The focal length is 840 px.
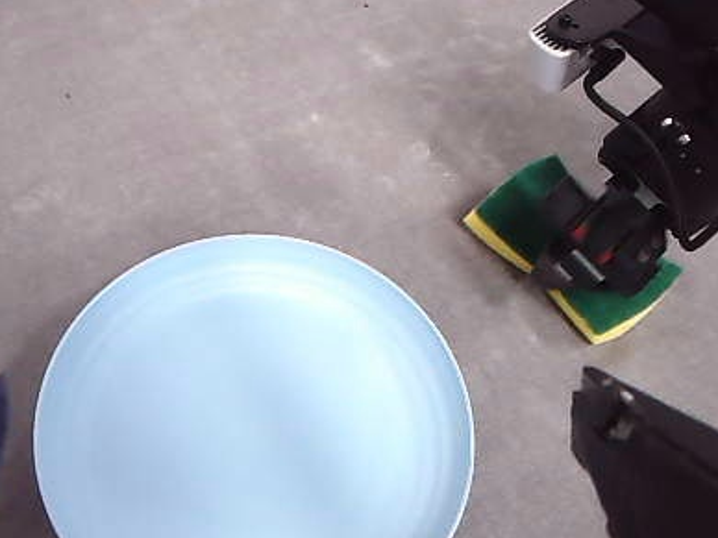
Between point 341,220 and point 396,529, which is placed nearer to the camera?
point 396,529

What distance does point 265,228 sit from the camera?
1.566 ft

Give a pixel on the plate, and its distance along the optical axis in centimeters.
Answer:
(256, 440), 39.8 centimeters

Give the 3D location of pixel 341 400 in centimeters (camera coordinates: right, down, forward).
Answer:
(-0.9, 6.5, 41.7)

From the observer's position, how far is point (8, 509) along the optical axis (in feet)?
1.20

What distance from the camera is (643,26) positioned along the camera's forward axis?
359mm

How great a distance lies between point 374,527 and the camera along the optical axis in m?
0.39

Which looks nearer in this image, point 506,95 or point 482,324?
point 482,324

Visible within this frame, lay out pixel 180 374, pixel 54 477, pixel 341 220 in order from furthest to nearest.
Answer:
1. pixel 341 220
2. pixel 180 374
3. pixel 54 477

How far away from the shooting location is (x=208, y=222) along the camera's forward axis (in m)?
0.47

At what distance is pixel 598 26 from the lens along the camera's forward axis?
362 millimetres

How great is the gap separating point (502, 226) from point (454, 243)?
32mm

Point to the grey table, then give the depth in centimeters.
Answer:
(60, 63), 52.7 centimeters

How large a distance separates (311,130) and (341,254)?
118 millimetres

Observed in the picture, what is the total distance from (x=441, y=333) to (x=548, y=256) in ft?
0.23

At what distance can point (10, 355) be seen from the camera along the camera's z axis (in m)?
0.41

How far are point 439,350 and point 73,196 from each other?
8.78 inches

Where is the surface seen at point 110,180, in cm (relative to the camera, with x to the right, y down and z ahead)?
(-14.5, -5.2, 47.9)

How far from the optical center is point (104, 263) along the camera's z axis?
44.6 cm
